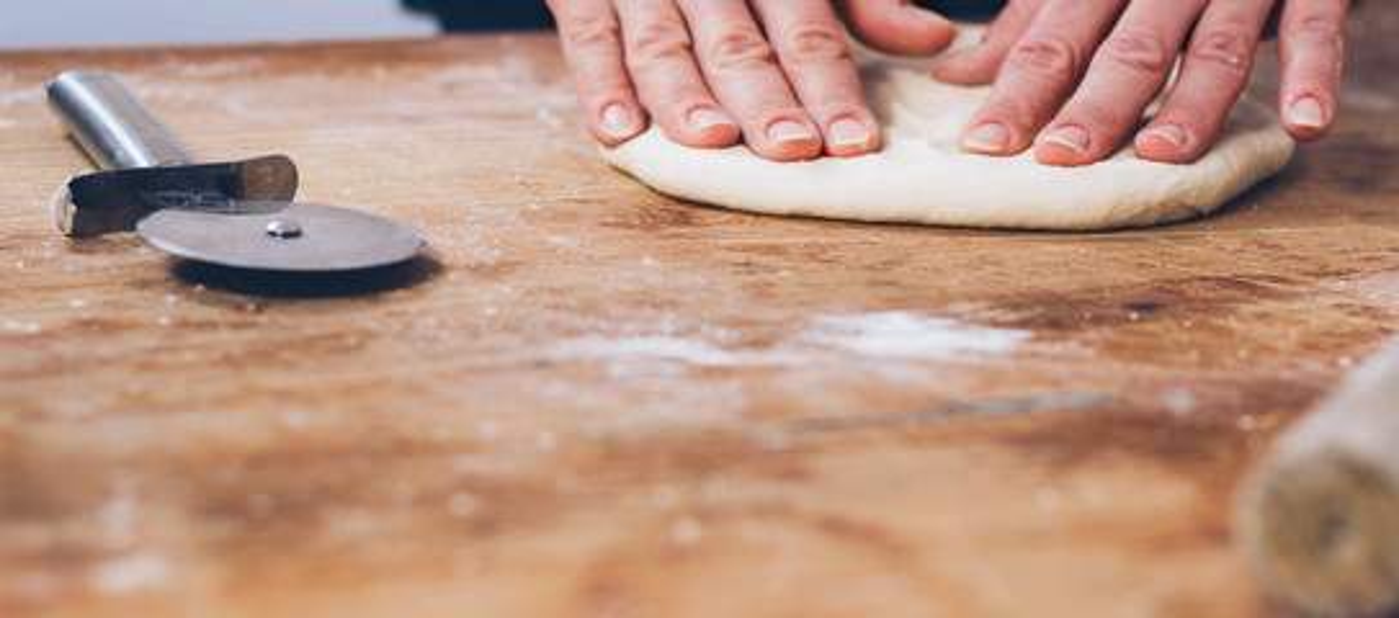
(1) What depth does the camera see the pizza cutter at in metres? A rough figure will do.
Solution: 0.46 metres
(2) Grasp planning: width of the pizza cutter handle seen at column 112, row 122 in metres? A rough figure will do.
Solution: 0.02 metres
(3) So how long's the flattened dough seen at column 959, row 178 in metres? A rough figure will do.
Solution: 0.18 metres
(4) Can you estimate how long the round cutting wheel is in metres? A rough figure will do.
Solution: 0.07 metres
